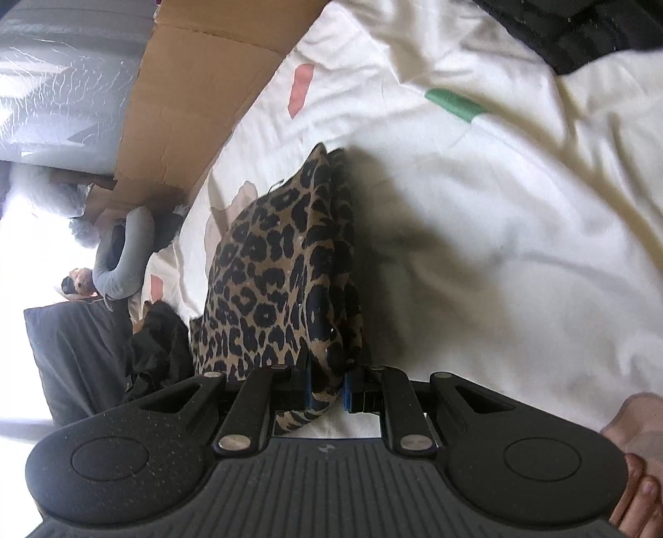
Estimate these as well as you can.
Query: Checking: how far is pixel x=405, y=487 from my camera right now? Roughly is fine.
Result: 2 inches, roughly.
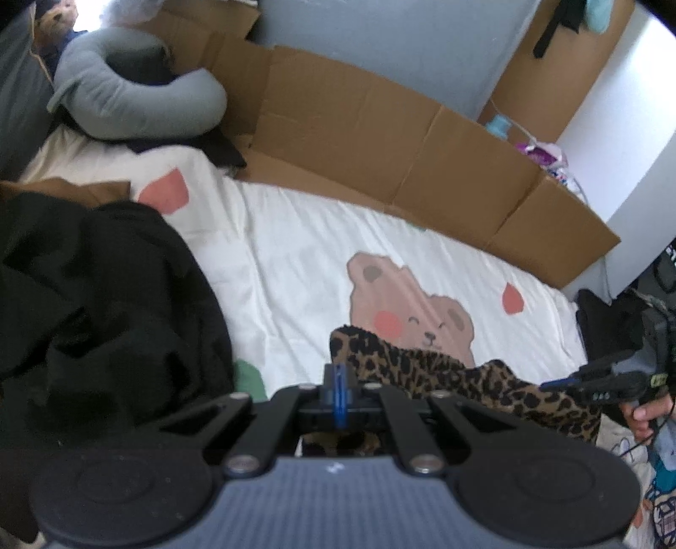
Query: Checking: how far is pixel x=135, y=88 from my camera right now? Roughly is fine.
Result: 11 inches, roughly.
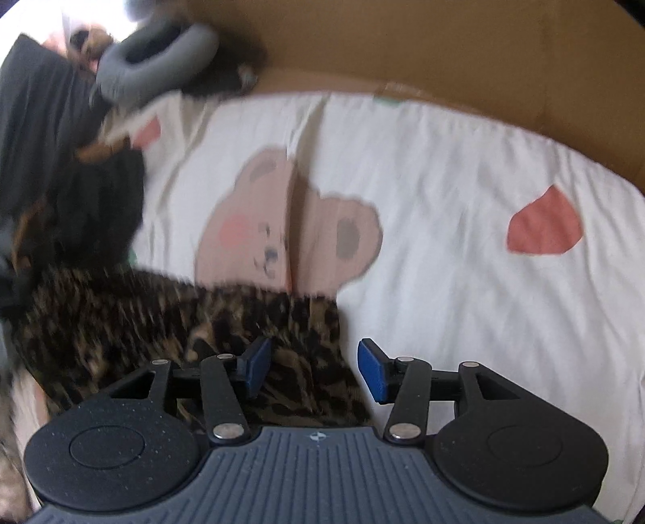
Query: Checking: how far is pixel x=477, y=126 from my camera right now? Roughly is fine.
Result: 10 inches, roughly.
